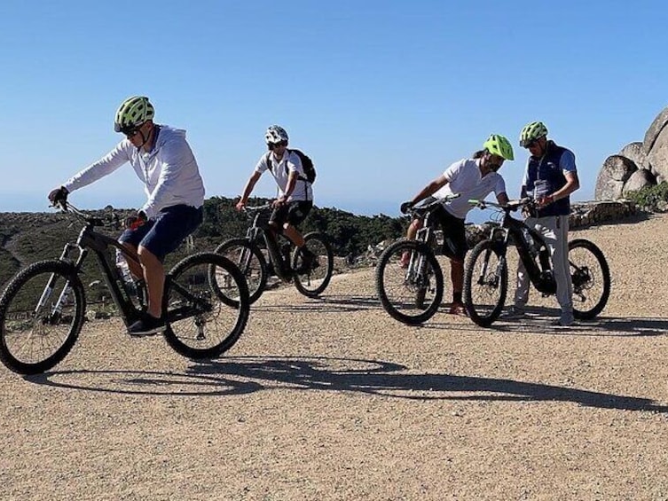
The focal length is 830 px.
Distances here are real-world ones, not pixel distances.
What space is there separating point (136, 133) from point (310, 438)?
9.02 ft

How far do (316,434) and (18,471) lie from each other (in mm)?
1610

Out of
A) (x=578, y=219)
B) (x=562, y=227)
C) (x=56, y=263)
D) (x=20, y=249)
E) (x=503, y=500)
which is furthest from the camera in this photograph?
(x=20, y=249)

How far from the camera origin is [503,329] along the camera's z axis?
7991mm

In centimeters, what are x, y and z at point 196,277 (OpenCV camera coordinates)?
(-110, 22, 668)

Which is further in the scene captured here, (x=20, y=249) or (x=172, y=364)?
(x=20, y=249)

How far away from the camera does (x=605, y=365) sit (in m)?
6.46

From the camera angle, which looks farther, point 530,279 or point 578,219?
point 578,219

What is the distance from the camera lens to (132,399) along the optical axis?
5490 mm

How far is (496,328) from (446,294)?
1.98m

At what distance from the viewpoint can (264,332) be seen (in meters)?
7.76

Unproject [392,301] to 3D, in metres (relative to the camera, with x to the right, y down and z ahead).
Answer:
(0.59, 0.51, 8.33)

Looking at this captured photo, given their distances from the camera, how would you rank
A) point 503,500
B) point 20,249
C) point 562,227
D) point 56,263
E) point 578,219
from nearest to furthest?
point 503,500 → point 56,263 → point 562,227 → point 578,219 → point 20,249

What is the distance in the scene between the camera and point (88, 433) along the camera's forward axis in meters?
4.83

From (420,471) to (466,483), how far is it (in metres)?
0.26

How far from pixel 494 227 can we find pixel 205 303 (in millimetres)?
3141

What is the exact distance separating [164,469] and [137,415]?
973 millimetres

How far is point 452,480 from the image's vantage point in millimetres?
4118

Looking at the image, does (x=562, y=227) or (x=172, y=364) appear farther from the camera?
(x=562, y=227)

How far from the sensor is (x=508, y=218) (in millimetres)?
8159

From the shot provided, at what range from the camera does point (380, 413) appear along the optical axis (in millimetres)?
5211

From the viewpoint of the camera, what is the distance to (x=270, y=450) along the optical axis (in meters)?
4.55

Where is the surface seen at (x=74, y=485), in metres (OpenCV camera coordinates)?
(-1.27, 1.15, 4.06)
